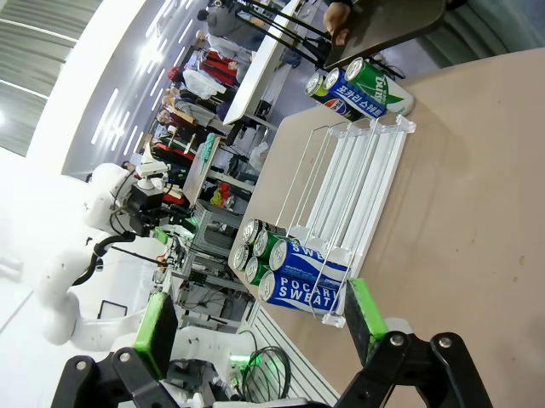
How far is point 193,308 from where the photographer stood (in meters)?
3.166

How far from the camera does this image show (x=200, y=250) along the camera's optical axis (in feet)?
8.410

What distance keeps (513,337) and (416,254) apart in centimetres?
19.4

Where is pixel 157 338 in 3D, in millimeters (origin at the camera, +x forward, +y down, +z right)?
(120, 56, -50)

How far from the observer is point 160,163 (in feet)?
2.207

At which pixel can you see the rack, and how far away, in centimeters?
(349,170), 62.7 centimeters

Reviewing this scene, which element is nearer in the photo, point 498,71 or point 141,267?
point 498,71

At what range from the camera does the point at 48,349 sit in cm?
252.4

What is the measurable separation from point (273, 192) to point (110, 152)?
14.888ft

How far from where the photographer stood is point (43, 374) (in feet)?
7.441

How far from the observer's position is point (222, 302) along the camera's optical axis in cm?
339.3

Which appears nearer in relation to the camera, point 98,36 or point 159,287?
point 159,287

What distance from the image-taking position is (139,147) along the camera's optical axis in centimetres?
487.3

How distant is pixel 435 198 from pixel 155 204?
1.846ft

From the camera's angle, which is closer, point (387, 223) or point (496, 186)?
point (496, 186)

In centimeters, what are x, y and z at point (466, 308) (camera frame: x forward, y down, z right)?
(30.9, 11.8, 23.2)

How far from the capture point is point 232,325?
2857mm

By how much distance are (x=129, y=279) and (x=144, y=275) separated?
14.2 centimetres
